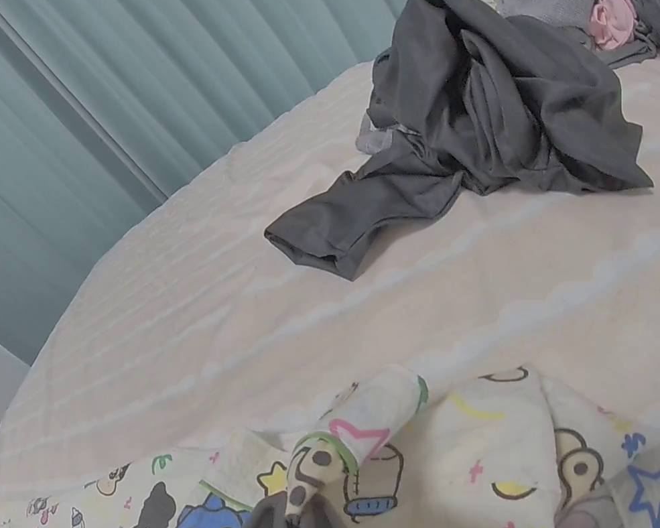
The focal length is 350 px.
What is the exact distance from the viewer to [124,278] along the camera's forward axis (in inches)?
28.50

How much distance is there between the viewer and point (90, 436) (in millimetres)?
303

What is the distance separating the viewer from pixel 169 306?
436mm

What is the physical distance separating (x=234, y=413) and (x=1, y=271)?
2.128 metres

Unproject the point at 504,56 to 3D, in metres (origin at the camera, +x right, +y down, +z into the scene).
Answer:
(0.114, -0.135, 0.202)

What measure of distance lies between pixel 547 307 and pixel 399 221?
0.400ft

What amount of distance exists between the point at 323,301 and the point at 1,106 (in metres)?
1.748

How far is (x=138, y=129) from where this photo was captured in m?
1.257

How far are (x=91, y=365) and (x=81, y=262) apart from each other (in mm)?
1387

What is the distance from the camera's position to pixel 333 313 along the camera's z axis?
0.801 feet

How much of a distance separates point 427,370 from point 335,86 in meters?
0.964

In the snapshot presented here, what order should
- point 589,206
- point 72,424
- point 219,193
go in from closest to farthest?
1. point 589,206
2. point 72,424
3. point 219,193

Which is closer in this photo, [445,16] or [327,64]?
[445,16]

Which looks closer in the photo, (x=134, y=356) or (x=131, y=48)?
(x=134, y=356)

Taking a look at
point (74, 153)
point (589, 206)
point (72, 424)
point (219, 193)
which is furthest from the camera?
point (74, 153)

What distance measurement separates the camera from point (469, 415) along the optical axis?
0.124m

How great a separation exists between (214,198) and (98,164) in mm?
963

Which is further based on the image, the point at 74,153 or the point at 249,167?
the point at 74,153

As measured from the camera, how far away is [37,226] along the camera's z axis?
136.5cm

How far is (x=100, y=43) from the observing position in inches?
41.38

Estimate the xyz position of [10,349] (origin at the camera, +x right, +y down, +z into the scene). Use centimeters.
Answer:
(-213.7, 50.8, 169.4)

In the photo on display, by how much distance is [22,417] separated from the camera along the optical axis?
0.504m

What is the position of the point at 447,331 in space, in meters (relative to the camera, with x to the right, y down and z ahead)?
(0.065, 0.036, 0.186)
